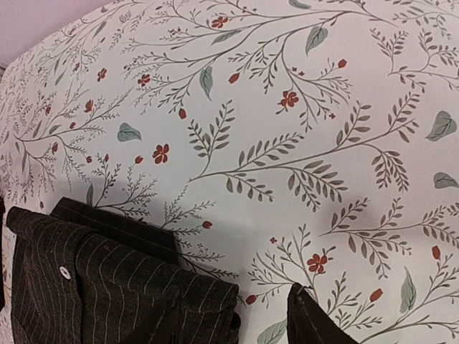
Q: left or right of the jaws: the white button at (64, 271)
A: Left
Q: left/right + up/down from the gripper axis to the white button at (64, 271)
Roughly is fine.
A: Left by 12cm, down by 4cm
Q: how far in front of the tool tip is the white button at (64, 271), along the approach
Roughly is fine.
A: 3cm
